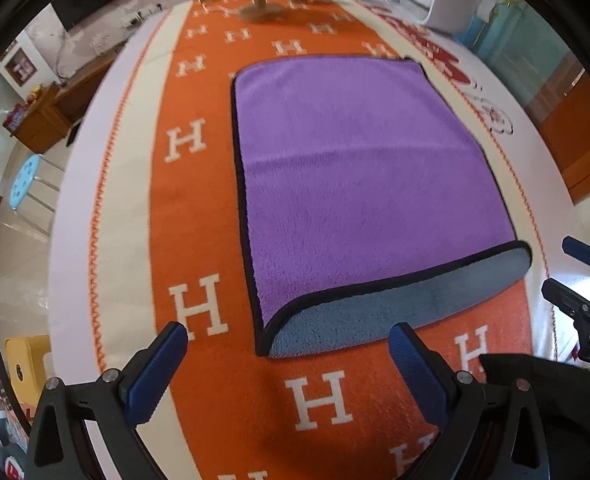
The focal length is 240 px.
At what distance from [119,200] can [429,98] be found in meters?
0.394

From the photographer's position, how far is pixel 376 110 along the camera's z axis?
23.4cm

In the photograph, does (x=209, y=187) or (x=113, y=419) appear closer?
(x=113, y=419)

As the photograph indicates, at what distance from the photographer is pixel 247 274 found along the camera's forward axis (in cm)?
17.9

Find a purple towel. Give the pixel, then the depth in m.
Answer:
[358,174], 0.206 m

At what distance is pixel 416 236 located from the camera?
0.189m

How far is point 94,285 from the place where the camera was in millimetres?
174

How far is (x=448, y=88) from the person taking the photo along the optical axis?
273 mm

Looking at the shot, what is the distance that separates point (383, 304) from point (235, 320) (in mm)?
110

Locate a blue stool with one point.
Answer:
(27, 182)

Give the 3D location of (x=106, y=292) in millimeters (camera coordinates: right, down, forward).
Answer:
(-176, 46, 173)

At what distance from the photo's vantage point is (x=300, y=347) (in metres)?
0.152

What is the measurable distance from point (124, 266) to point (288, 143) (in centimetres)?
19.1

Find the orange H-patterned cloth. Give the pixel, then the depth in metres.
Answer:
[200,209], 0.198 metres

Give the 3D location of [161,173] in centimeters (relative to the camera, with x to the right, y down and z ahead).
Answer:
(-13.3, -6.9, 21.1)

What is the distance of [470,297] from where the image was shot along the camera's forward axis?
165 mm

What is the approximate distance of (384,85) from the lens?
25.0 cm

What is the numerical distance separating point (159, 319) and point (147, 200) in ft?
0.371

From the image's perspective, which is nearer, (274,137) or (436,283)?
(436,283)

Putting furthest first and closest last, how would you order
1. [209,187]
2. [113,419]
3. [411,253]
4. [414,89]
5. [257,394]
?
[414,89], [209,187], [411,253], [257,394], [113,419]
